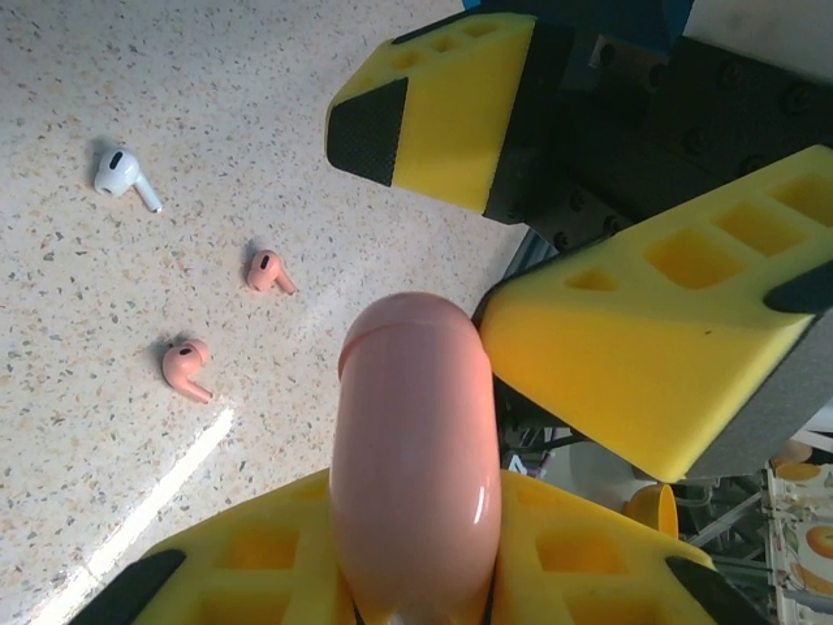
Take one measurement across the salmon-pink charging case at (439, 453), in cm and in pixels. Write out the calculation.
Real size ≈ 2.0 cm
Opposite edges: (333, 453), (497, 453)
Size in pixels = 497 - 333 = 164 px
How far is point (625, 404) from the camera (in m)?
0.075
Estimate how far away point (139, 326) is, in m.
0.227
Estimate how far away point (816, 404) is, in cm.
8.6
